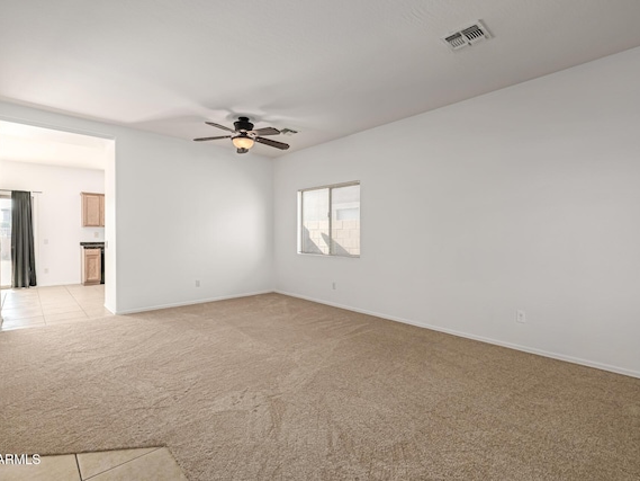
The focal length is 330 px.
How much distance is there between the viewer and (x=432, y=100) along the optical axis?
3.96 m

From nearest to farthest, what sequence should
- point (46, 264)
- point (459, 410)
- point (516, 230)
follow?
point (459, 410) < point (516, 230) < point (46, 264)

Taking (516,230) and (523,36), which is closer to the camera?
(523,36)

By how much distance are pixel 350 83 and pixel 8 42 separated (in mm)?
3048

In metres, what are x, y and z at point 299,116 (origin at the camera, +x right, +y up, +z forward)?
(-0.27, 1.69, 4.47)

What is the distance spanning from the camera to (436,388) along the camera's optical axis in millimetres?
2641

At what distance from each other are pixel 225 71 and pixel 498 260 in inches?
139

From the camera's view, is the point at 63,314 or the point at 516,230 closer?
the point at 516,230

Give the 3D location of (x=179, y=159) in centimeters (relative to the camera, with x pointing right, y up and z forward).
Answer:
(-237, 137, 554)

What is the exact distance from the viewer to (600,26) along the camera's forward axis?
2556 mm

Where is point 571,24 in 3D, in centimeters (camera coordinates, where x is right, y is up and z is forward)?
(194, 167, 252)

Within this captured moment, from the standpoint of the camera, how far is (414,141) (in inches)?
176

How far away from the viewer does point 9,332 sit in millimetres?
4024

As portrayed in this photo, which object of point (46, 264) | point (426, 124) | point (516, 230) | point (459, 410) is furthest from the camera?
point (46, 264)

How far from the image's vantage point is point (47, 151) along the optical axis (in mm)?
6385

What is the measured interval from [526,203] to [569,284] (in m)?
0.90

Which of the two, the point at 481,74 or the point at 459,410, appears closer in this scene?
the point at 459,410

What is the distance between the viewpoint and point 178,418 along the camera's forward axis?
2190mm

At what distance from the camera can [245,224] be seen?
6.44 meters

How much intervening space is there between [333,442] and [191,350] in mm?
2083

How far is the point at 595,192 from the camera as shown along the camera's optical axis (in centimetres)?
306

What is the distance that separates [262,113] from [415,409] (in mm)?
3809

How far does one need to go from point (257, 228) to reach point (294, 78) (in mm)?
3667
